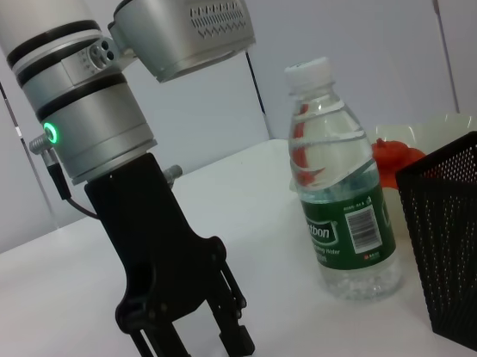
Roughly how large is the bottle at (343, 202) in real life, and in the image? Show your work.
Actual span: about 17.8 cm
Edges: (304, 63), (370, 299)
Span in the image = sqrt((370 - 304)^2 + (299 - 63)^2) = 245 px
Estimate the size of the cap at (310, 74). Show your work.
Actual span: about 3.0 cm
Edges: (287, 81), (329, 69)
Span in the image = sqrt((329 - 287)^2 + (81 - 69)^2) = 44 px
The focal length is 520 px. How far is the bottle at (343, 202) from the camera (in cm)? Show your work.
Depth = focal length * actual span / span in the image = 520 * 17.8 / 245 = 37.8 cm
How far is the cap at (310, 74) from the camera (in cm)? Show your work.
Depth = focal length * actual span / span in the image = 520 * 3.0 / 44 = 35.5 cm
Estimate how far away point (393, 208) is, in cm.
43.2
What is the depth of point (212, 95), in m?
0.91
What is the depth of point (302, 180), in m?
0.38
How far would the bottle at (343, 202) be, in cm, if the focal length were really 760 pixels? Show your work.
Depth = focal length * actual span / span in the image = 760 * 17.8 / 245 = 55.2 cm
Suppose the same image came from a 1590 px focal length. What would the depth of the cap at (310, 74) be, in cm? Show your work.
Depth = focal length * actual span / span in the image = 1590 * 3.0 / 44 = 108.4 cm
